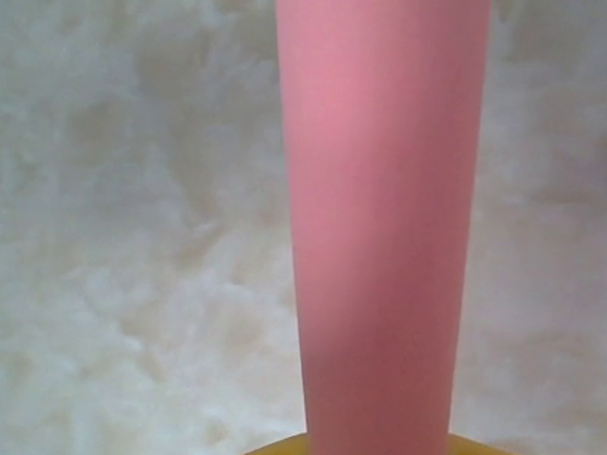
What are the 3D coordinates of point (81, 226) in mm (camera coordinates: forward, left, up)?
(405, 145, 1)

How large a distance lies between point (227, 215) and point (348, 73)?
0.259m

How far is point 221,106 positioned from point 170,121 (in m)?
0.042

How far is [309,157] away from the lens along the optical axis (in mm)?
64

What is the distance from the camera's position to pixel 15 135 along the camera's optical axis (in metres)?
0.479

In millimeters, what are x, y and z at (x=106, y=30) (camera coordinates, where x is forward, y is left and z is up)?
(412, 131, 132)

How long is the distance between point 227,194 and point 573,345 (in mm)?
191

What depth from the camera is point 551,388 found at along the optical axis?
19.9cm

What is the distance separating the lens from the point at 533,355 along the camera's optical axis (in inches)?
8.06

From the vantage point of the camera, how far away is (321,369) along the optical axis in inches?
2.55

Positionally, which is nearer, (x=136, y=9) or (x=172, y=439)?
(x=172, y=439)

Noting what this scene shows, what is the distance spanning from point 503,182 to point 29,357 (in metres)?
0.357

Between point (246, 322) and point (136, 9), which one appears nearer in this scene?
point (246, 322)

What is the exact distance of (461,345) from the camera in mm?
223

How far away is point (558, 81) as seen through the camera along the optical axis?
8.26 inches

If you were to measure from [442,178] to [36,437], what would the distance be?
1.405 ft

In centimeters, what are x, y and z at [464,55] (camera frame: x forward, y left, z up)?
(5.8, -1.6, 1.7)

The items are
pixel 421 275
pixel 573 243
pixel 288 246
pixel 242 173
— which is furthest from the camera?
pixel 242 173

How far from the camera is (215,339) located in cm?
31.2

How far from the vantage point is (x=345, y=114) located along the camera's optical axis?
6.1cm

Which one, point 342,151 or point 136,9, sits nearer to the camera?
point 342,151

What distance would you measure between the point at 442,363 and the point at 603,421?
160 millimetres

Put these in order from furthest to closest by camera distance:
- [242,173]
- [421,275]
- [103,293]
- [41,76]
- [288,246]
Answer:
[41,76]
[103,293]
[242,173]
[288,246]
[421,275]
